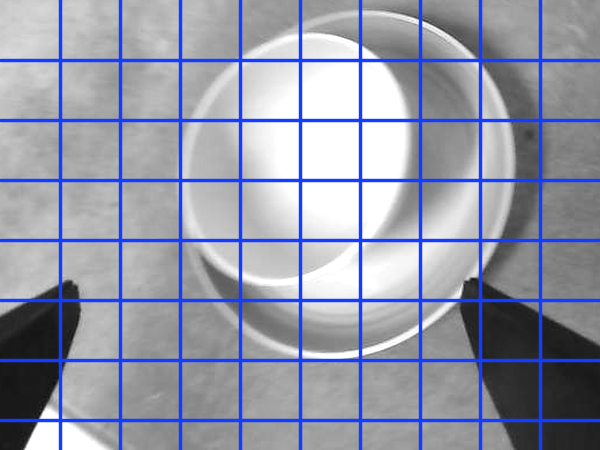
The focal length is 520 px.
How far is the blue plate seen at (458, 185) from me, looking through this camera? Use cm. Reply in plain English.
It's 27.9cm away.
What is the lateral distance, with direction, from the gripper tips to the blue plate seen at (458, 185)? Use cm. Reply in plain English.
Should be 10.0cm right.
